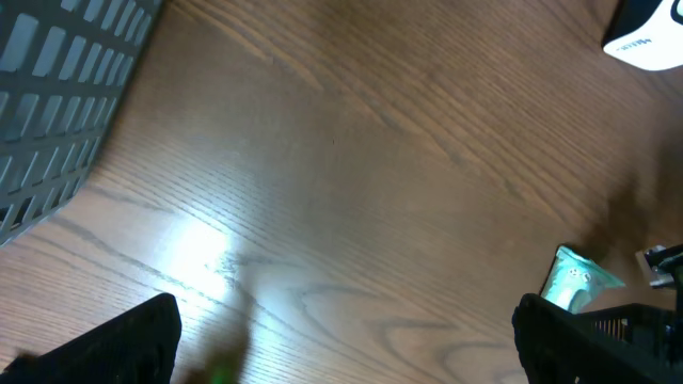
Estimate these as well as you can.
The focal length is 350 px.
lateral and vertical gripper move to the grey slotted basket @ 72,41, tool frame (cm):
left 15.1, up 6.4
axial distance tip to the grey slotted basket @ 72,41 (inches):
5.4
